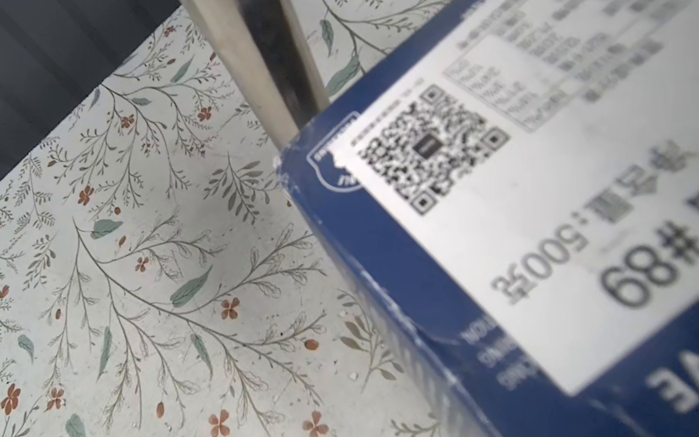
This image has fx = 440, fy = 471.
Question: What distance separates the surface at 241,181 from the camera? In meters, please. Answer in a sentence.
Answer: The camera sees the surface at 241,181 at a depth of 0.304 meters.

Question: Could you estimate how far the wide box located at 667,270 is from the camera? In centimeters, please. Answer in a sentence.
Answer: In this image, the depth of the wide box located at 667,270 is roughly 7.8 centimeters.

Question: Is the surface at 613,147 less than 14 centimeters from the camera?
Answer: Yep

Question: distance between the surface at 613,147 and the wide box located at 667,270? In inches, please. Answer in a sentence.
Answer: The distance from the surface at 613,147 to the wide box located at 667,270 is 0.9 inches.

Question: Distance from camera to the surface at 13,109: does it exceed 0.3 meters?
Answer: Yep

